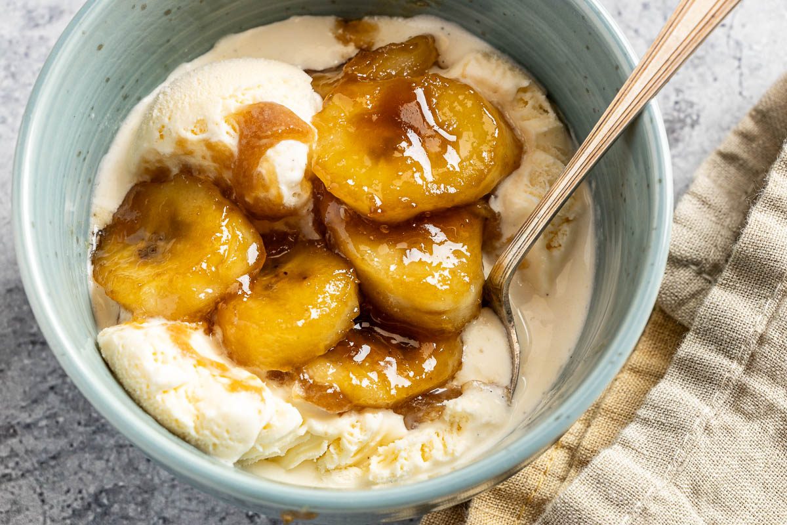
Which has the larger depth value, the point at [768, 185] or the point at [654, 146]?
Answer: That's the point at [768, 185].
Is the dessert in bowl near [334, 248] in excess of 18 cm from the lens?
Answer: Yes
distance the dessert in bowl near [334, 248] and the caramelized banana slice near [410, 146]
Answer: Just about 2.6 cm.
